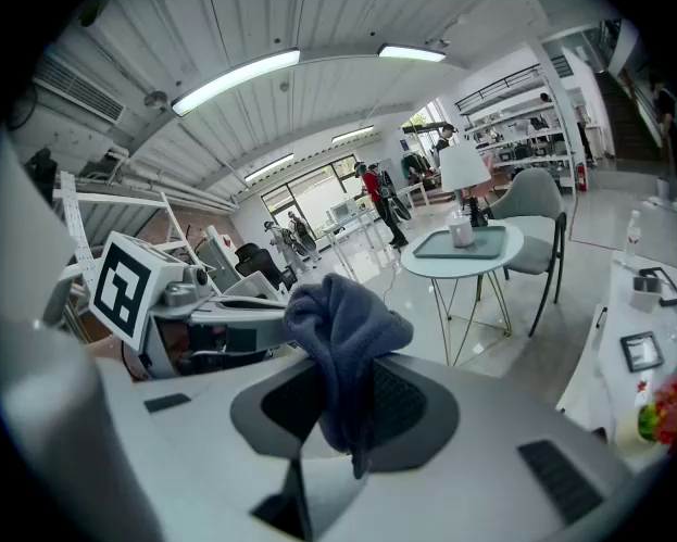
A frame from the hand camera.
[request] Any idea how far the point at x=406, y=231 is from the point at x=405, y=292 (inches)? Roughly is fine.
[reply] roughly 74 in
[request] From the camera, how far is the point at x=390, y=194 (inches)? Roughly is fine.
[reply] Estimated at 87 in.
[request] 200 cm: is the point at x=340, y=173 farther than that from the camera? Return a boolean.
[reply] True
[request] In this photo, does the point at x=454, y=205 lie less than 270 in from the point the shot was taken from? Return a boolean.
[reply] True
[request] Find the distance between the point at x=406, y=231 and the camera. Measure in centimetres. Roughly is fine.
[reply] 298 cm.
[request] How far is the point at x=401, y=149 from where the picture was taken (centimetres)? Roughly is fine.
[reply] 440 cm from the camera.
